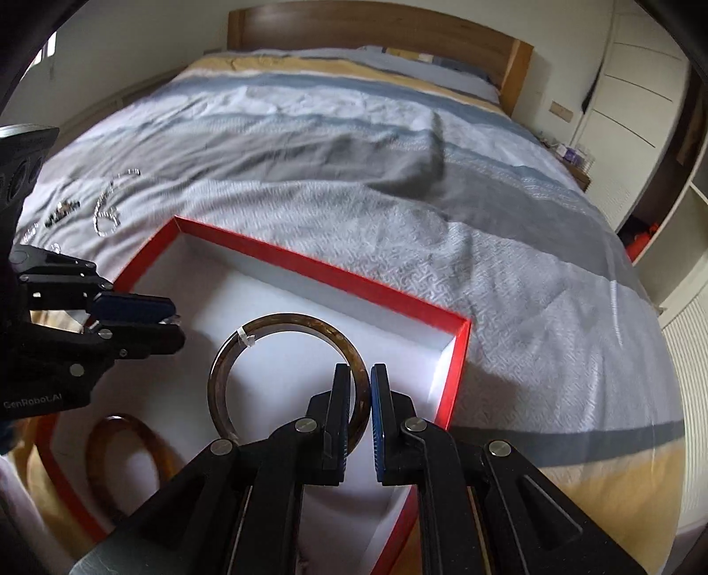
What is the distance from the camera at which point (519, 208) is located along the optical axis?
281 mm

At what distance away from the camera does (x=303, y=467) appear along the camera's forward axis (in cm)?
6.5

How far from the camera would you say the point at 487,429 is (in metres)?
0.13

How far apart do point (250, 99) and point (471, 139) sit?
0.51 meters

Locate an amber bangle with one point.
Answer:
[121,460]

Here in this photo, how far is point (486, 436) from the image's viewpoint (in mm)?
128

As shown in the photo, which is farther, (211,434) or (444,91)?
(444,91)

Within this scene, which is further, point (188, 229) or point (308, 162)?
point (308, 162)

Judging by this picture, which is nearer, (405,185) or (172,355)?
(172,355)

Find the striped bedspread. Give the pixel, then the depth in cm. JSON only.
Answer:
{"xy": [398, 185], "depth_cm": 24.6}

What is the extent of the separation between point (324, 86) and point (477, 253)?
75.1 cm

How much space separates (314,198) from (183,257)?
11.9 centimetres

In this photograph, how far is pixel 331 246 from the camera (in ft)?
0.64

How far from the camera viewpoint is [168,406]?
0.398 feet

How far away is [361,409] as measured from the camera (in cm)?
10.8

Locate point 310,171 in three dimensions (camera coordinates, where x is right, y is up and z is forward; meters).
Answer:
(-0.052, 0.137, 0.261)

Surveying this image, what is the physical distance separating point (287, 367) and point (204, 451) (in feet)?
0.28

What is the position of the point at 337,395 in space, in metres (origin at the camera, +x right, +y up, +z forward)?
(-0.008, -0.034, 0.096)

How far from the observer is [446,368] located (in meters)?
0.13
